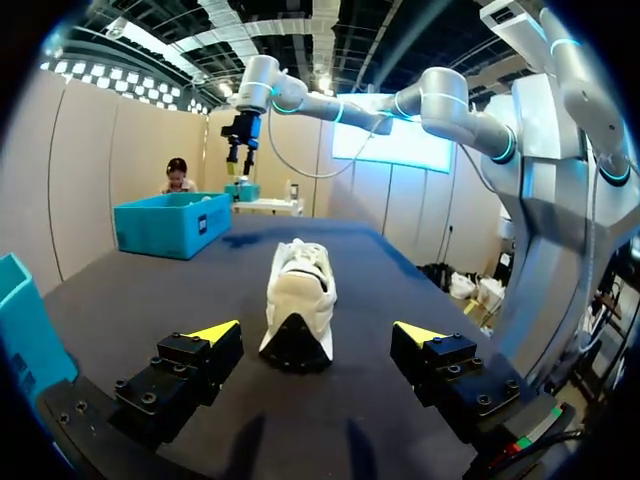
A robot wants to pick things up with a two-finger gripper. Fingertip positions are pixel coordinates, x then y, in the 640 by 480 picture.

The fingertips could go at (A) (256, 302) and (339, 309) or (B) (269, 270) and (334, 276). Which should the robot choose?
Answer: B

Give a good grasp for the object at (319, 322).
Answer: [[265, 278], [335, 289]]

